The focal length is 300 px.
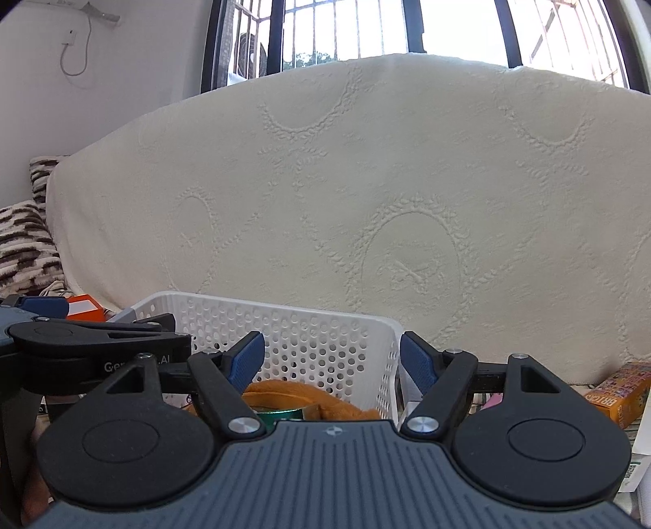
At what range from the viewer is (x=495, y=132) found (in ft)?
1.129

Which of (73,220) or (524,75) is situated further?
(73,220)

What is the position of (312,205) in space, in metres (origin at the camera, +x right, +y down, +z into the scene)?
(-0.033, -0.083, 0.436)

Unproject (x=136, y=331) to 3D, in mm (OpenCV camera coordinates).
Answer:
(-91, 31, 117)

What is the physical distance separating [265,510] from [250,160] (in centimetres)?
49.9

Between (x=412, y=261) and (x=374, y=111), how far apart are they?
8.80 inches

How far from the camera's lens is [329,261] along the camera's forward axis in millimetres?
430

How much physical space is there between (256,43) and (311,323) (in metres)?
1.551

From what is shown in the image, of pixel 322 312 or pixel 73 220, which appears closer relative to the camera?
pixel 322 312

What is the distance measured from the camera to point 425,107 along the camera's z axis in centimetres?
37.8

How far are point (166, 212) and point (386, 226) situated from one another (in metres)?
0.434

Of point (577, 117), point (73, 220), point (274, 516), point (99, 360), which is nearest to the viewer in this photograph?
point (274, 516)

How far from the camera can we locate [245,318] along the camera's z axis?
36.4 centimetres

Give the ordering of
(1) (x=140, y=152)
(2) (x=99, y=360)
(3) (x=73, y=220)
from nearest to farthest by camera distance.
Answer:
(2) (x=99, y=360) < (1) (x=140, y=152) < (3) (x=73, y=220)

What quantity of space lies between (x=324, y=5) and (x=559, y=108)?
48.14 inches

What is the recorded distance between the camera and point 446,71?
1.204ft

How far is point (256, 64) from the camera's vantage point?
128.0cm

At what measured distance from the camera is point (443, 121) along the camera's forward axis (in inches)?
14.57

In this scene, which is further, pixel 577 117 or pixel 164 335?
pixel 577 117

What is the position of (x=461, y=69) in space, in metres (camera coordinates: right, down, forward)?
(0.188, -0.289, 0.359)

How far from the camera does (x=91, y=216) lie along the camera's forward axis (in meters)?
0.664

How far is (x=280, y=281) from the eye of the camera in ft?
1.494

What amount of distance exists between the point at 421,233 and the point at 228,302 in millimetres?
260
